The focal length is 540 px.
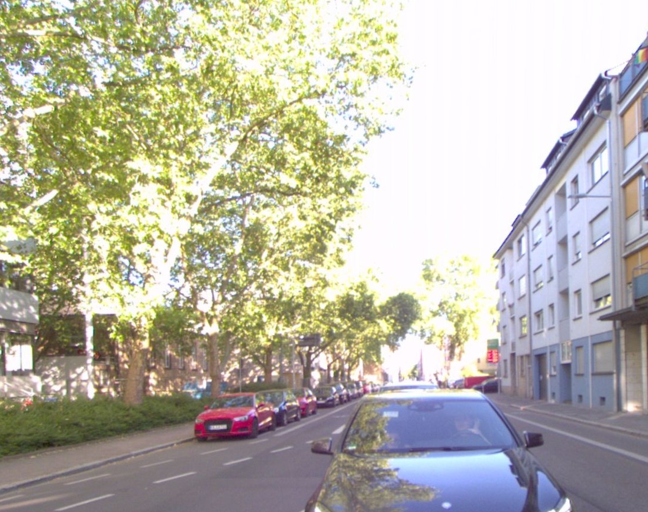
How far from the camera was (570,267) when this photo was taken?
87.9ft

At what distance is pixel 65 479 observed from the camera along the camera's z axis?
422 inches

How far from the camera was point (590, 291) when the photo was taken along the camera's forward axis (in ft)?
77.4

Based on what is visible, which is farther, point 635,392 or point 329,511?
point 635,392

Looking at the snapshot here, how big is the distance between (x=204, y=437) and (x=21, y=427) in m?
4.42

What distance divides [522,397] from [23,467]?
32.2 metres

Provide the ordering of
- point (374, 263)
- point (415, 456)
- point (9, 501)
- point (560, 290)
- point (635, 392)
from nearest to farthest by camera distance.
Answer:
point (415, 456)
point (9, 501)
point (635, 392)
point (560, 290)
point (374, 263)

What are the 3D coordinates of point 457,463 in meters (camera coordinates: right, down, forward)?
(1.08, 1.65, 4.02)

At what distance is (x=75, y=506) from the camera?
26.4 ft

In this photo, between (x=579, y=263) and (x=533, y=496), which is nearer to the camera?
(x=533, y=496)

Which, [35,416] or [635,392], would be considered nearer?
[35,416]

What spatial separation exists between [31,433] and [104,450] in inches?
73.7

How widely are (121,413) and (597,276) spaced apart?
64.8 feet

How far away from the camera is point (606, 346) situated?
21.6m

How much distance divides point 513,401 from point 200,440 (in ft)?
80.1

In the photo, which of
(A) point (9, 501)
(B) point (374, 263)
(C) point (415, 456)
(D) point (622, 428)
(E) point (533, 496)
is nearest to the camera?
(E) point (533, 496)

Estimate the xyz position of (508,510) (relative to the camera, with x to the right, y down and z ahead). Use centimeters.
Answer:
(114, 154, 296)

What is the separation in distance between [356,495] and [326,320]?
43.5 m

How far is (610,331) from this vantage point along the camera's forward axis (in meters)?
20.9

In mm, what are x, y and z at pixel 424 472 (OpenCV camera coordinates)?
(800, 1685, 3965)

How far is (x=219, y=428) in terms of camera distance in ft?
50.8

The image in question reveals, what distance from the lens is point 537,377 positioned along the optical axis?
1318 inches

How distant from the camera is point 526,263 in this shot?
3689cm
